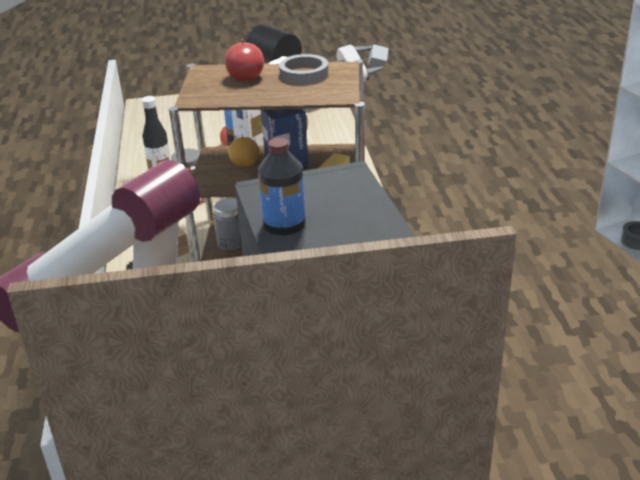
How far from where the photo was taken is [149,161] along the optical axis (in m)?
2.035

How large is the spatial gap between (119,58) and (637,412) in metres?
3.306

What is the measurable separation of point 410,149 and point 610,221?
90.8cm

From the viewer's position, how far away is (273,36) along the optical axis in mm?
2131

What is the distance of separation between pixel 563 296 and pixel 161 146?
137.8 cm

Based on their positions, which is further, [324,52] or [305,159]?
[324,52]

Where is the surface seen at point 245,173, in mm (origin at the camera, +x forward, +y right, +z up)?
(1725, -154, 138)

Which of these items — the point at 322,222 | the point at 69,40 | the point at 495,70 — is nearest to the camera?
the point at 322,222

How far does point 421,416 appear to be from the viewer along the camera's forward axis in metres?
1.303

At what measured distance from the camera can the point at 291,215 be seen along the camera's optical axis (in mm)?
1317

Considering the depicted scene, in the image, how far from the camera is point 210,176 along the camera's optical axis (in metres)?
1.721

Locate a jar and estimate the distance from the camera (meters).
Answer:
[227, 225], 1.780 meters

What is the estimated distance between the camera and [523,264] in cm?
279.7

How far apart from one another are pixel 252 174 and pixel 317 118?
70.0 centimetres

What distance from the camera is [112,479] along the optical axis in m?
1.282

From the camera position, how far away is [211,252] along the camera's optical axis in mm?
1824

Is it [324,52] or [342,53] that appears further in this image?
[324,52]

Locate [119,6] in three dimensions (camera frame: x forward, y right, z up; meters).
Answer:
(5.227, -1.256, 1.463)
